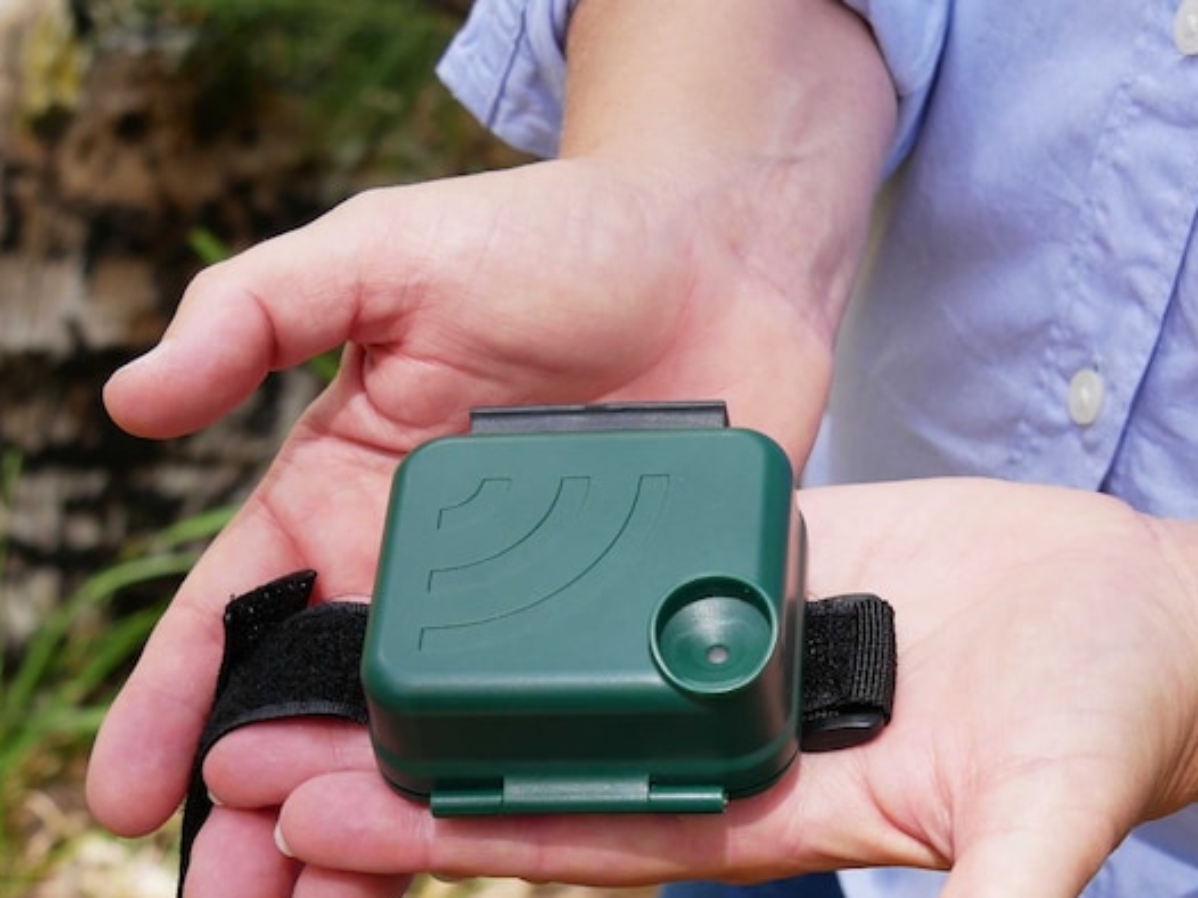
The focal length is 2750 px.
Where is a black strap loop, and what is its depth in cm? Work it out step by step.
Location: (329, 682)
Endpoints: (185, 812), (889, 614)
Span in the image = √((889 − 185)² + (812 − 614)²) = 731 px
Physical span ≈ 13.3 cm
Depth = focal length × physical span / span in the image = 2750 × 13.3 / 731 = 50.0 cm
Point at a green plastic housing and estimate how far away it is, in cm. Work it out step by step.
Location: (586, 621)
Endpoints: (363, 671), (805, 570)
Span in the image = √((805 − 363)² + (671 − 570)²) = 453 px
Physical span ≈ 7.9 cm
Depth = focal length × physical span / span in the image = 2750 × 7.9 / 453 = 48.0 cm
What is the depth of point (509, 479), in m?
0.50
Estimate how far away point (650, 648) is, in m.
0.47
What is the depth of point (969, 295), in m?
0.54
